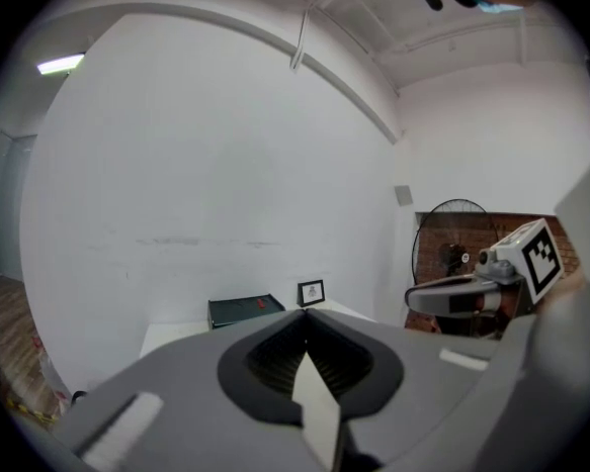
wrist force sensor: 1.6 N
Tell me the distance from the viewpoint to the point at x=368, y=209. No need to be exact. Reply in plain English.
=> It's 98 centimeters away.
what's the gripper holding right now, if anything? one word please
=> nothing
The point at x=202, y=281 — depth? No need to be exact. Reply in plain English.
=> Approximately 45 centimeters.
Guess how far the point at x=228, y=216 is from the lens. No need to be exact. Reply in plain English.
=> It's 49 centimeters away.
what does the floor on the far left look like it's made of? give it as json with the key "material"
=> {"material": "wood"}
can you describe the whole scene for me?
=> it's a wide fisheye view of an indoor room with big plain white walls and a light on the ceiling at the left. a white table along the wall has a dark green tray-like container and a small framed marker on it. on the right there's a large black fan in front of a brick-patterned wall, plus a device with a black and white square marker on it.
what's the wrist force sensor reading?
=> the wrist force sensor reads 1.6 N.
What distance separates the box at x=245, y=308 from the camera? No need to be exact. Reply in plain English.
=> I'd say 47 centimeters.
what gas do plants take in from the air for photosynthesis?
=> carbon dioxide
